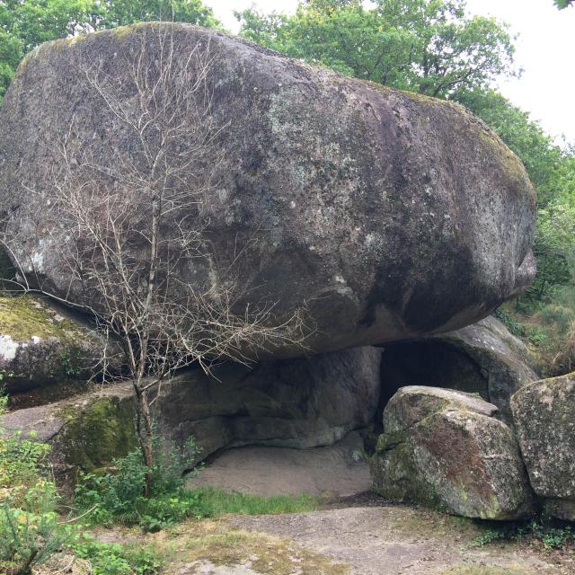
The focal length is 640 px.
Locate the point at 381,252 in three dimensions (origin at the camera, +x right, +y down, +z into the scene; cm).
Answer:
(136, -50, 922)

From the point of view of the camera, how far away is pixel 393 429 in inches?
345

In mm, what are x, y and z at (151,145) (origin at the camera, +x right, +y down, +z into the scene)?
(-1984, -2063, 9281)

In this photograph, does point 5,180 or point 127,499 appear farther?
point 5,180

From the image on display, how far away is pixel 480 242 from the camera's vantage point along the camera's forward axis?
1032 cm

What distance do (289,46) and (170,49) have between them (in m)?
11.0

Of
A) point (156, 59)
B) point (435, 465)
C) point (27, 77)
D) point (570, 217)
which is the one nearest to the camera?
point (435, 465)

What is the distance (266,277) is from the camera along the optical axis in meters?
8.95

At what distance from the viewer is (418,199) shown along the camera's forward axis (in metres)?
9.50

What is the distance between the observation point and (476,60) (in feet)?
68.2

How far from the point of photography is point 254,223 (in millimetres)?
8727

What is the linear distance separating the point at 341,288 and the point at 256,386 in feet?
10.2

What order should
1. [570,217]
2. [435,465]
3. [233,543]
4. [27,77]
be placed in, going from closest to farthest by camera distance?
1. [233,543]
2. [435,465]
3. [27,77]
4. [570,217]

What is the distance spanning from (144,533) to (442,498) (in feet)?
11.4

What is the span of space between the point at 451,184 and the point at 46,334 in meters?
6.45

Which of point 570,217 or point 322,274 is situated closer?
point 322,274

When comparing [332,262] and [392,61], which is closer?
[332,262]

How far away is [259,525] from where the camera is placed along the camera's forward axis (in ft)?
24.0

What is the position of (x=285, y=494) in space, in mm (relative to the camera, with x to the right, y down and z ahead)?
(-35, 3202, 9844)

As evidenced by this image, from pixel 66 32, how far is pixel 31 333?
13700 mm

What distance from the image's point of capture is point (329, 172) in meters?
8.91

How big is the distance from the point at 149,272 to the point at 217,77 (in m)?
2.96

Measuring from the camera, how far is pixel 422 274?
966 cm
